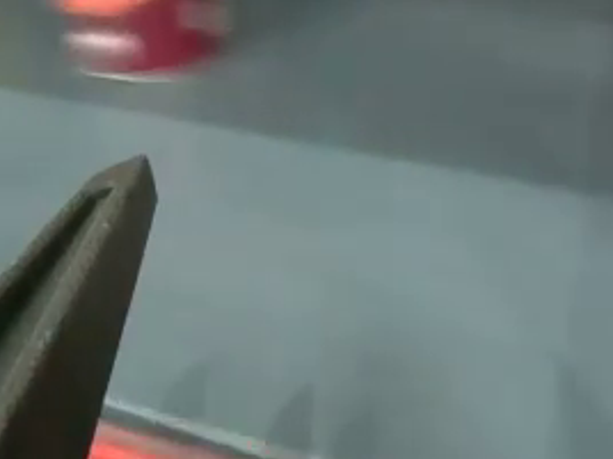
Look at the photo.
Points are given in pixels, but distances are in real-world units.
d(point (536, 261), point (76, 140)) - 176 millimetres.
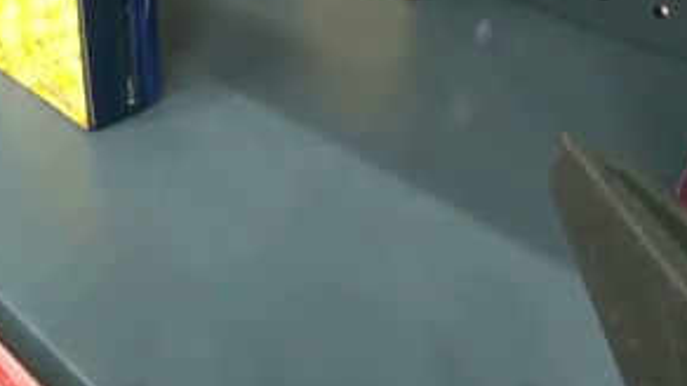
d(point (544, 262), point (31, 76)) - 176 millimetres.
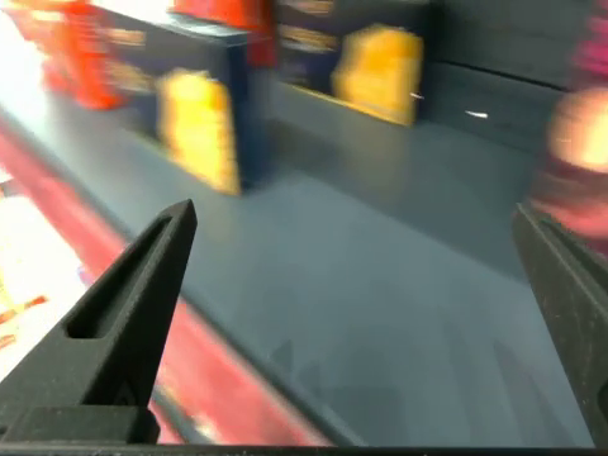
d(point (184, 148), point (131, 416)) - 243 millimetres.
